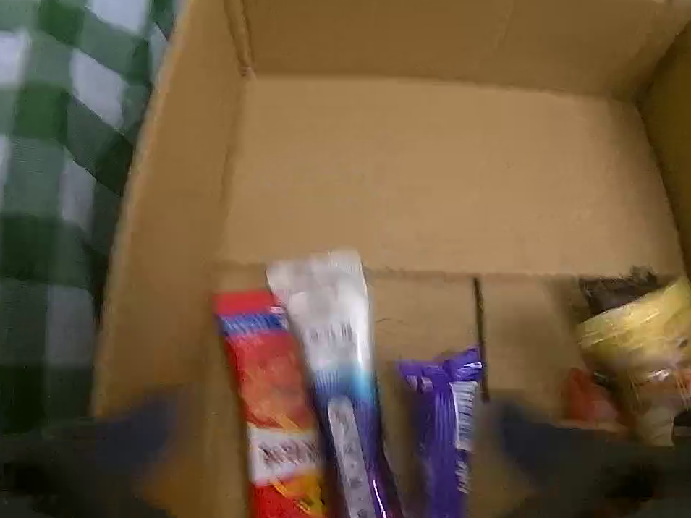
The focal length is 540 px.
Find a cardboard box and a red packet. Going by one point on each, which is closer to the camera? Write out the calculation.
Cardboard box: at (505, 127), depth ≈ 31.0 cm
Red packet: at (284, 448), depth ≈ 22.6 cm
Comparison: 22.6 < 31.0
Closer: red packet
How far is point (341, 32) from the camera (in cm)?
29.3
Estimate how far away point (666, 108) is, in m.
0.28
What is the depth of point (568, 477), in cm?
7.6
